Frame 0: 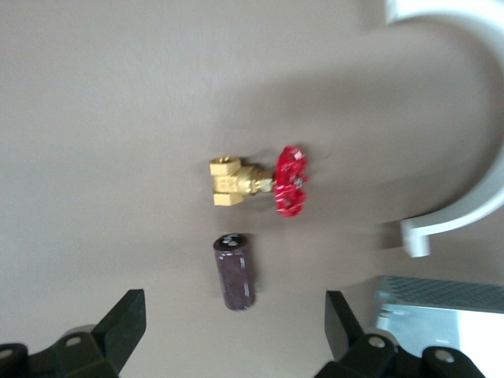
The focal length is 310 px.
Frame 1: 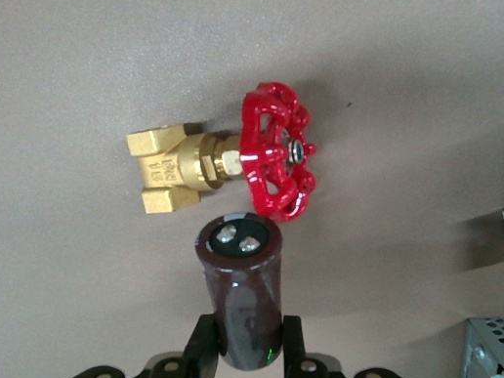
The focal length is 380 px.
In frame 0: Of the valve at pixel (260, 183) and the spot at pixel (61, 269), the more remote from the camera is the spot at pixel (61, 269).
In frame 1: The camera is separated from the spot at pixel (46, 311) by 207 mm.
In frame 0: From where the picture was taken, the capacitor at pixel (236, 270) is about 259 mm away.
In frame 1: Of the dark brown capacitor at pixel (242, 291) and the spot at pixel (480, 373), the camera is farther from the spot at pixel (480, 373).
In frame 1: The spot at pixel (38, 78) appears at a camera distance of 175 mm.
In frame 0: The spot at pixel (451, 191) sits 243 mm from the camera.
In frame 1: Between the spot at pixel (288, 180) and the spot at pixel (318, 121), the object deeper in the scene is the spot at pixel (318, 121).
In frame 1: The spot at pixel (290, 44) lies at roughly 158 mm from the camera.
